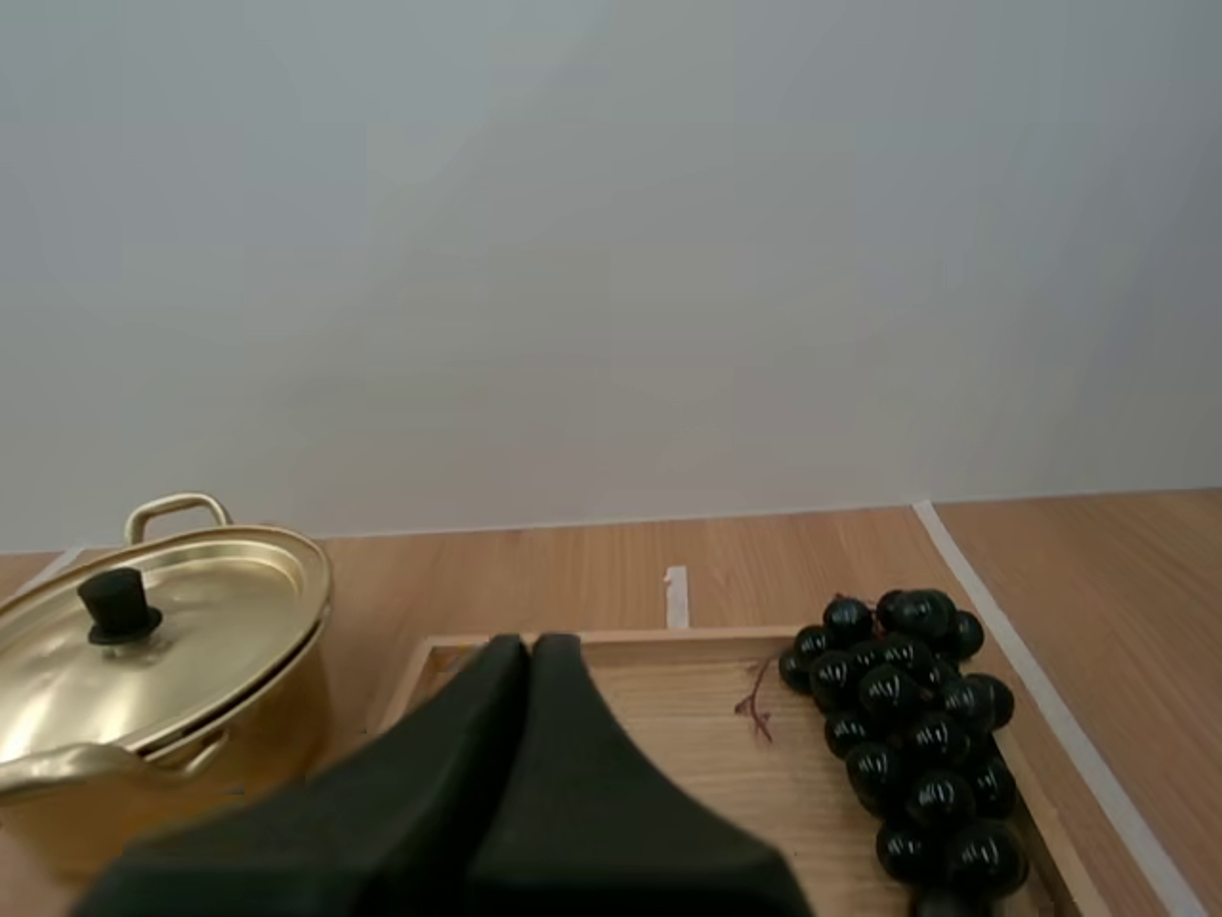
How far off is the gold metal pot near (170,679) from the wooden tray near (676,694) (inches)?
8.3
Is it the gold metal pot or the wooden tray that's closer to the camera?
gold metal pot
